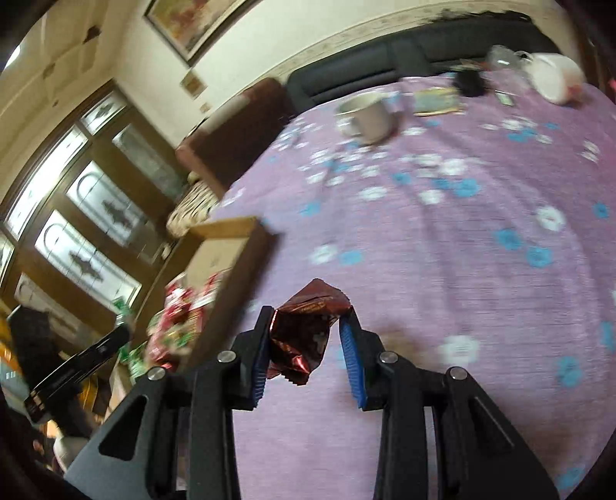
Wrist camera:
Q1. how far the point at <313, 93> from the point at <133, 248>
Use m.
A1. Estimated: 2.631 m.

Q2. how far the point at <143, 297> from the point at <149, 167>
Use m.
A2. Estimated: 1.679 m.

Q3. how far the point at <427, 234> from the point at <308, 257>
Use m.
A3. Estimated: 0.119 m.

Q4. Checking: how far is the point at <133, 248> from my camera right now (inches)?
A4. The depth is 93.3 in.

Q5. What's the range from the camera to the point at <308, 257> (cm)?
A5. It's about 24.3 cm away.

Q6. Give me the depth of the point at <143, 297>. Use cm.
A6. Maybe 246.3 cm.

